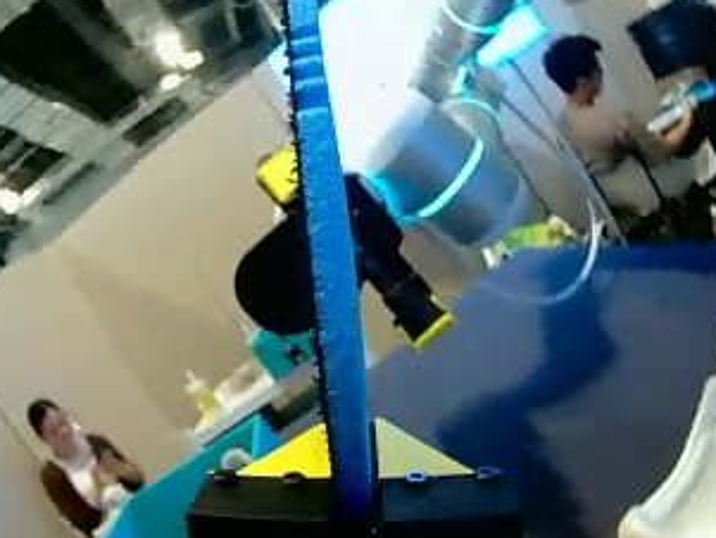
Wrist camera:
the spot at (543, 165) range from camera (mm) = 2168
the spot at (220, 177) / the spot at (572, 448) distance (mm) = 2241
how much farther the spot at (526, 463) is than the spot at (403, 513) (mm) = 412
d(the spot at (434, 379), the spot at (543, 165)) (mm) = 1649
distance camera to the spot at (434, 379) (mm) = 840
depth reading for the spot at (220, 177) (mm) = 2407
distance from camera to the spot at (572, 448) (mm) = 457
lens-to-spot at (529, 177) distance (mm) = 2257
